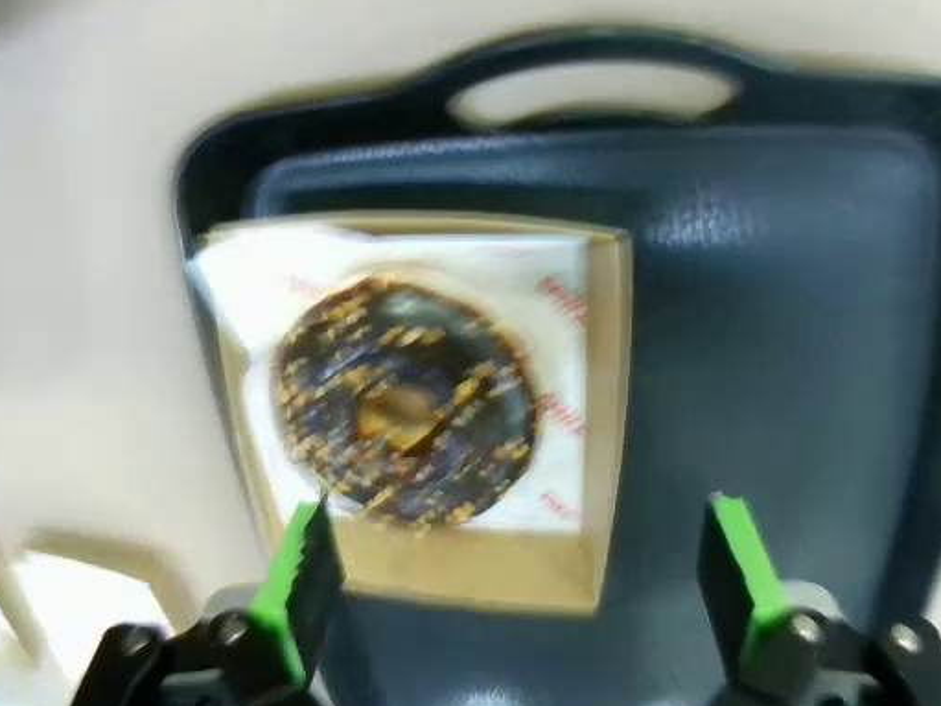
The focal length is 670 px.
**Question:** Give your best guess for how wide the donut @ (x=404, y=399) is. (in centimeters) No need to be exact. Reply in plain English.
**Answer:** The physical width of the donut @ (x=404, y=399) comes out to 9 cm.

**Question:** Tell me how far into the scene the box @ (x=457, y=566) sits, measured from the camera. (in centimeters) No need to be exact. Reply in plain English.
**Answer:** In camera coordinates, the box @ (x=457, y=566) has a depth of 25 cm.

